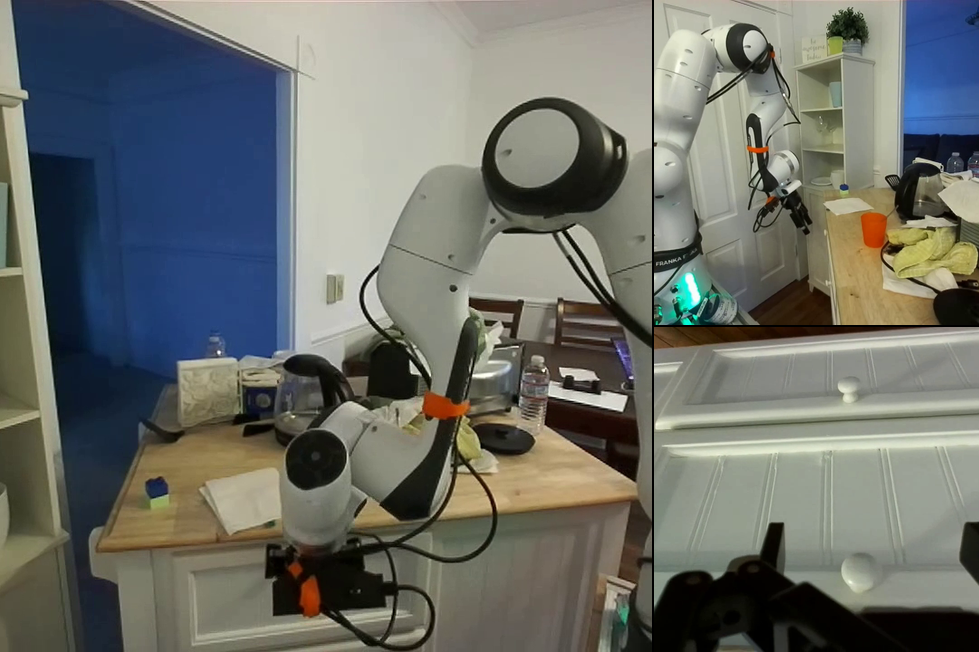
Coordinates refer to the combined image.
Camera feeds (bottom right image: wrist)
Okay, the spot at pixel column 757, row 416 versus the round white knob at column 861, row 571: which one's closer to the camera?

the round white knob at column 861, row 571

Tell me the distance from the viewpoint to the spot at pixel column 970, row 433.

32 cm

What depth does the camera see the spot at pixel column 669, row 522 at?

30 cm

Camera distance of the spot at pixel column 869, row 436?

32 cm

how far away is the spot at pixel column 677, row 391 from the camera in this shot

42 cm

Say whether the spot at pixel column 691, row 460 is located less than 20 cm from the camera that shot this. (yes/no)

no

